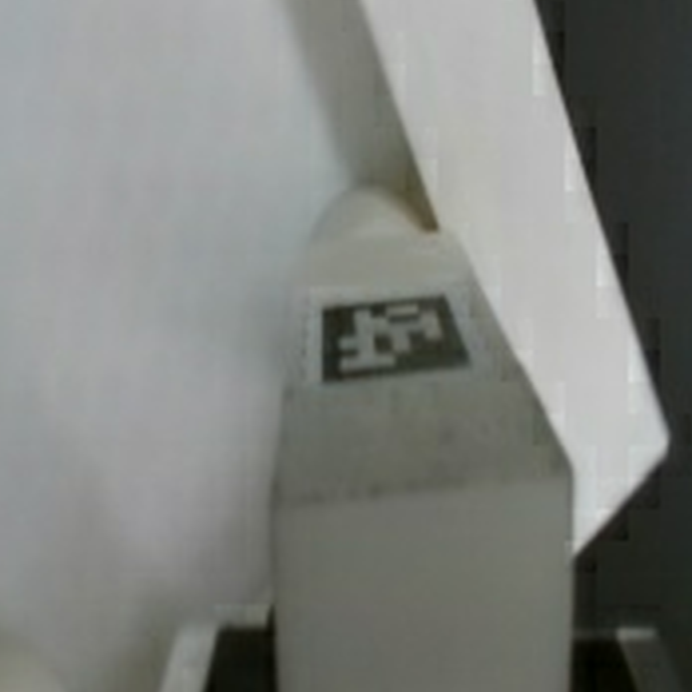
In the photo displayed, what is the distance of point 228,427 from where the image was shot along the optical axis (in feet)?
0.525

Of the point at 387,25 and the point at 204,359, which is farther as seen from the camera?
the point at 204,359

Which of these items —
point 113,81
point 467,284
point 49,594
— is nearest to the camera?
point 467,284

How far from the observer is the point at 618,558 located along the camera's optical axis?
168mm

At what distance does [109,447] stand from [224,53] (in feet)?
0.205

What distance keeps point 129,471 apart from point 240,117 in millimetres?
58

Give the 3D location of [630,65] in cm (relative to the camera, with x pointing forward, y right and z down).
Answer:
(14.7, 6.8, -3.8)

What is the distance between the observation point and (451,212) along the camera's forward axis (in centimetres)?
12.6

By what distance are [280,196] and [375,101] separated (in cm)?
2.6

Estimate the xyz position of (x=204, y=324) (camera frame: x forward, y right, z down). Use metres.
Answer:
(0.155, -0.034, -0.003)

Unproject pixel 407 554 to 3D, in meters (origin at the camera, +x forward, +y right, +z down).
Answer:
(0.061, 0.006, 0.012)

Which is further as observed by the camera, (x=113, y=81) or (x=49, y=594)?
(x=49, y=594)

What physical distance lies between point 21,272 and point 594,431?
0.436 ft

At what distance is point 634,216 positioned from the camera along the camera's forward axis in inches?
6.00

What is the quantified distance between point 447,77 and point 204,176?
0.060 m

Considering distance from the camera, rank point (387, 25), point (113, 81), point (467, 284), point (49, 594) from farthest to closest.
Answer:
point (49, 594)
point (113, 81)
point (387, 25)
point (467, 284)

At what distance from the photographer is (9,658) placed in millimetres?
164

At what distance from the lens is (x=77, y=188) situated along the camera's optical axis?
0.149 metres

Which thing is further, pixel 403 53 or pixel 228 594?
pixel 228 594

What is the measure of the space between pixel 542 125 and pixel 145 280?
0.307 ft

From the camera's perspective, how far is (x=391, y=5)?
118mm

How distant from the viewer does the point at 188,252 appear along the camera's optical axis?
5.99 inches

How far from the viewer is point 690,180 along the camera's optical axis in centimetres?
15.1
